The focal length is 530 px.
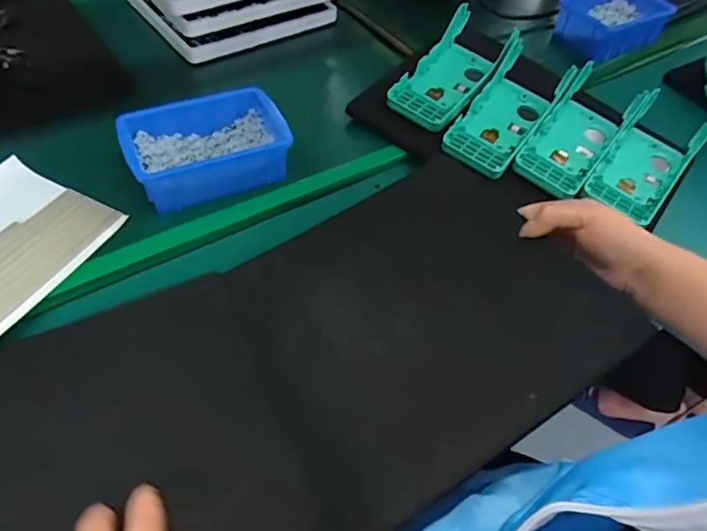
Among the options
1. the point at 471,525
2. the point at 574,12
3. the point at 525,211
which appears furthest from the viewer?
the point at 574,12

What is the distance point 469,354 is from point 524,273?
9.4cm

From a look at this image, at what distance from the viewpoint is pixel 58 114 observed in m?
0.577

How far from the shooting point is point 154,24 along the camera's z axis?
2.291 ft

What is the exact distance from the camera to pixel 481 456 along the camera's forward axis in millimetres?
347

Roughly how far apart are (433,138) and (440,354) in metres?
0.275

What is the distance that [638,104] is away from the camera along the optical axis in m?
0.595

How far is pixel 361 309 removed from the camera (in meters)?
0.415

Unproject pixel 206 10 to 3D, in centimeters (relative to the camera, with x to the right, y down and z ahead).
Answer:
(-17.6, -30.6, 64.1)

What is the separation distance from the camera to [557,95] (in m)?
0.597

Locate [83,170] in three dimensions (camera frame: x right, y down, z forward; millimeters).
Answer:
(-268, -94, 528)

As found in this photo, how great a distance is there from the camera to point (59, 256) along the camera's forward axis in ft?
1.536

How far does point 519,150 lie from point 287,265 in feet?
0.946

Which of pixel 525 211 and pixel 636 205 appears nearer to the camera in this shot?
pixel 525 211

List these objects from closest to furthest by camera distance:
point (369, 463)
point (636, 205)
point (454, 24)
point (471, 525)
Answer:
1. point (369, 463)
2. point (471, 525)
3. point (636, 205)
4. point (454, 24)

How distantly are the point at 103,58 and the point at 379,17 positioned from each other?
0.371 m

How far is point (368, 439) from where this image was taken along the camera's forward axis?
349 mm

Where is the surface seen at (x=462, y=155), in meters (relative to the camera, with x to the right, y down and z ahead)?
(0.115, -0.116, 0.563)

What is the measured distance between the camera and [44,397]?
34.4 cm

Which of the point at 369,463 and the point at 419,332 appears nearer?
the point at 369,463

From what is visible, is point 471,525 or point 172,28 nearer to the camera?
point 471,525

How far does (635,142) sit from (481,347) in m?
0.378

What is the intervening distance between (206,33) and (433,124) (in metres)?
0.308
